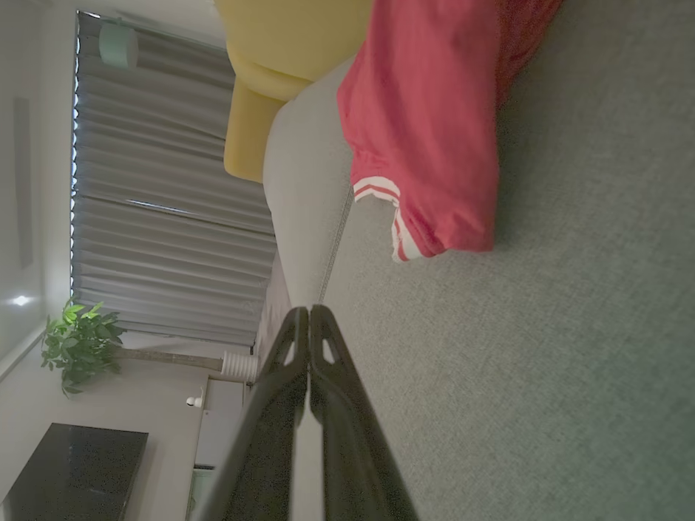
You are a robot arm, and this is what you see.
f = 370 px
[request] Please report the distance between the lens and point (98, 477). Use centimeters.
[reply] 215.7cm
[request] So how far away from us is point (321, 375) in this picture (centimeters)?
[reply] 7.4cm
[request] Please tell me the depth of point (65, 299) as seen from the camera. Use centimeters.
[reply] 357.8cm
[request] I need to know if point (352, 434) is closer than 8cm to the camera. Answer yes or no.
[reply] yes
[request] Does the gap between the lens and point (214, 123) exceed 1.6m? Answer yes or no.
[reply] yes
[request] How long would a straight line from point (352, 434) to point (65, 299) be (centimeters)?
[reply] 467.5cm
